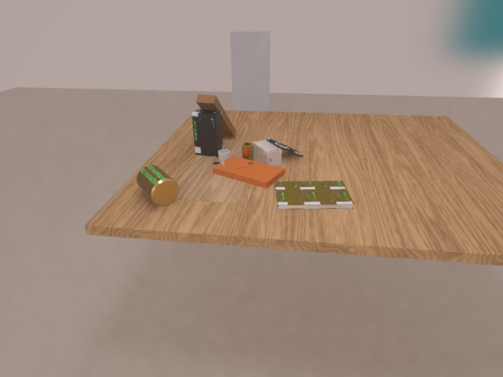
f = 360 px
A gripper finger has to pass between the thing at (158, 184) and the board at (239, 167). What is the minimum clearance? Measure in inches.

5.9 inches.

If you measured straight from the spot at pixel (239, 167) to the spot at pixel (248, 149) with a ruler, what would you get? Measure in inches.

3.3 inches.

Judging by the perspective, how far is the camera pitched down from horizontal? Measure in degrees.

28 degrees.

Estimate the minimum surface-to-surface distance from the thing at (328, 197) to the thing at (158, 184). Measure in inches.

9.8 inches.

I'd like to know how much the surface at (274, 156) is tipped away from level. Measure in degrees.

90 degrees.

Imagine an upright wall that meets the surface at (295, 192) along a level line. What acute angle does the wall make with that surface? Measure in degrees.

90 degrees.

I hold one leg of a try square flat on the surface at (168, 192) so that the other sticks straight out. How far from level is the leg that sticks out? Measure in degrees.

0 degrees.

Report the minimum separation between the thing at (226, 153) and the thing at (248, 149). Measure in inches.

1.5 inches.

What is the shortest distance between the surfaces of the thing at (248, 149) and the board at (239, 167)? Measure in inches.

0.4 inches.

